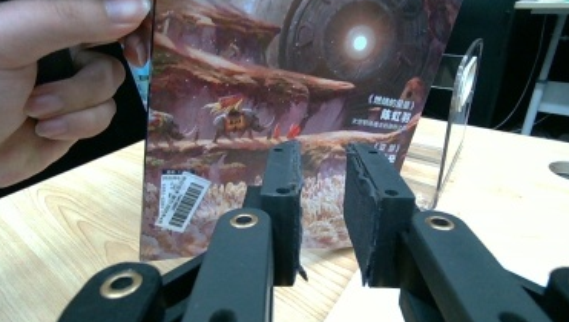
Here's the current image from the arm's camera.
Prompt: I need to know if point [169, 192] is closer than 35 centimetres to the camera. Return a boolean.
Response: true

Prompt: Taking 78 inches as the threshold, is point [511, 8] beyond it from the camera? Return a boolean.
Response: false

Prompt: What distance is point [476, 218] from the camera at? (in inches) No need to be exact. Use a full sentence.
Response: In camera coordinates, point [476, 218] has a depth of 12 inches.

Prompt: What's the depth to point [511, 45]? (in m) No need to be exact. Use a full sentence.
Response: The distance from the camera to point [511, 45] is 1.39 metres.

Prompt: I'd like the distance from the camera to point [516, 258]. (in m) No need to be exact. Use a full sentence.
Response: Measured from the camera, point [516, 258] is 0.27 metres away.

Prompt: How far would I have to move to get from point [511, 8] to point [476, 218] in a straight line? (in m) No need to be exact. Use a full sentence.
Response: From point [511, 8] to point [476, 218] it is 1.38 metres.

